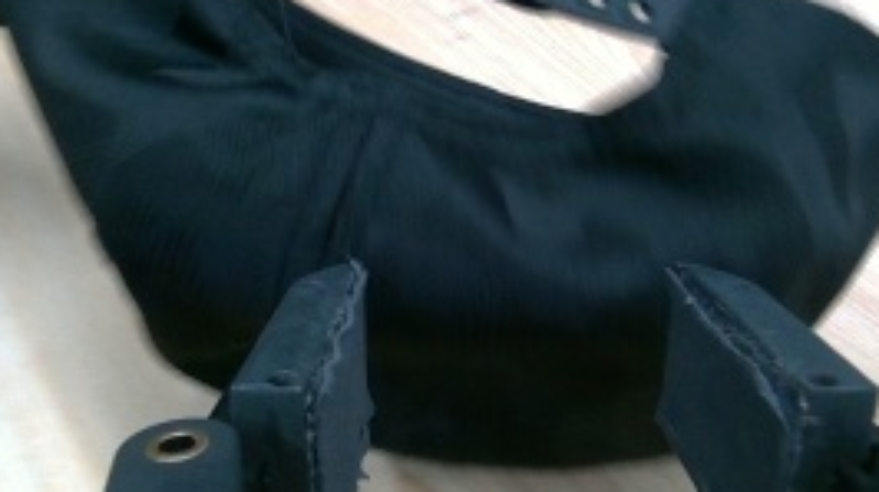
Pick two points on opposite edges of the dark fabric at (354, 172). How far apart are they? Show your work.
True size ≈ 18.2 cm
Endpoints: (43, 114), (852, 267)
Size in pixels = √((852 - 43)² + (267 - 114)²) = 823 px
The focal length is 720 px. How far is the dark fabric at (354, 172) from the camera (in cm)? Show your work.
Depth = focal length · true size / size in pixels = 720 · 18.2 / 823 = 15.9 cm
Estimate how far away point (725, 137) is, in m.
0.137
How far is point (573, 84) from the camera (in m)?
0.353
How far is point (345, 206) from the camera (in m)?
0.144
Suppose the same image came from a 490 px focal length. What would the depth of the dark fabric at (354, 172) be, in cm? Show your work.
Depth = focal length · true size / size in pixels = 490 · 18.2 / 823 = 10.8 cm
